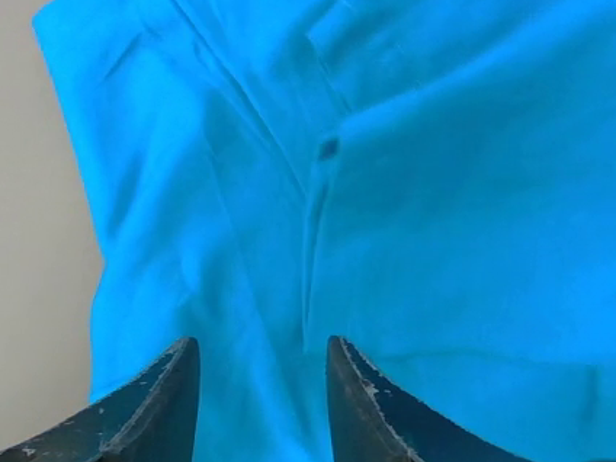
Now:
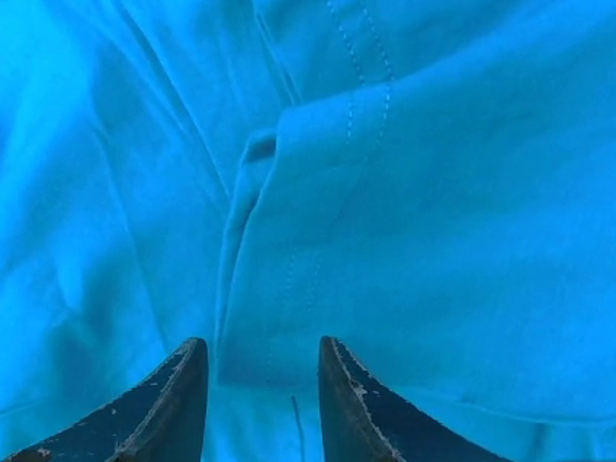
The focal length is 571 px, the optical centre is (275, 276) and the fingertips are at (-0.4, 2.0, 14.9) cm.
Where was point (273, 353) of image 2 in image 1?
[350, 320]
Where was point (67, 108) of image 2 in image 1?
[184, 139]
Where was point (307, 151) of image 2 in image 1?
[362, 147]
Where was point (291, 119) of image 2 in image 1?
[348, 125]
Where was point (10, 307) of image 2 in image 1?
[147, 291]
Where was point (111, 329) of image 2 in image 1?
[221, 307]
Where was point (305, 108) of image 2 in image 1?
[358, 116]
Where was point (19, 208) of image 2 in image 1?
[151, 217]
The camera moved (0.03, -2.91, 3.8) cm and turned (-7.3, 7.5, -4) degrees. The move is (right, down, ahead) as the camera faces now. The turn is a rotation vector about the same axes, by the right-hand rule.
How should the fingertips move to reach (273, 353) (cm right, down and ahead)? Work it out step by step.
Same point in image 1: (350, 320)
Lens distortion: small
Corrected for the turn = (350, 320) rotated by (7.3, -7.5, 4) degrees = (274, 250)
Parallax in y = 250 - 353 = -103 px
Pixels from centre = 250 - 276 = -26 px
Depth = (focal length * move down - pixels from centre * move ahead) / parallax = (571 * (-2.91) - (-26) * 3.8) / (-103) = (-1661.61 - (-98.8)) / (-103) = -1562.81 / (-103) = 15.2 cm
Right of the camera = (x - centre x) * depth / focal length = (273 - 275) * 15.2 / 571 = -0.1 cm
Down from the camera = (y - centre y) * depth / focal length = (353 - 276) * 15.2 / 571 = 2.0 cm
From the fingertips = (right, down, depth) - fingertips = (-0.1, 2.0, 15.2) - (-0.4, 2.0, 14.9) = (0.3, 0.0, 0.3) cm
Between the fingers? yes
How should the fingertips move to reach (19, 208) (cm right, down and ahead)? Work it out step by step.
Same point in image 1: (151, 217)
Lens distortion: small
Corrected for the turn = (151, 217) rotated by (7.3, -7.5, 4) degrees = (73, 126)
Parallax in y = 126 - 208 = -82 px
Pixels from centre = 126 - 276 = -150 px
Depth = (focal length * move down - pixels from centre * move ahead) / parallax = (571 * (-2.91) - (-150) * 3.8) / (-82) = (-1661.61 - (-570)) / (-82) = -1091.61 / (-82) = 13.3 cm
Right of the camera = (x - centre x) * depth / focal length = (19 - 275) * 13.3 / 571 = -6.0 cm
Down from the camera = (y - centre y) * depth / focal length = (208 - 276) * 13.3 / 571 = -1.6 cm
From the fingertips = (right, down, depth) - fingertips = (-6.0, -1.6, 13.3) - (-0.4, 2.0, 14.9) = (-5.6, -3.6, -1.6) cm
Between the fingers? no
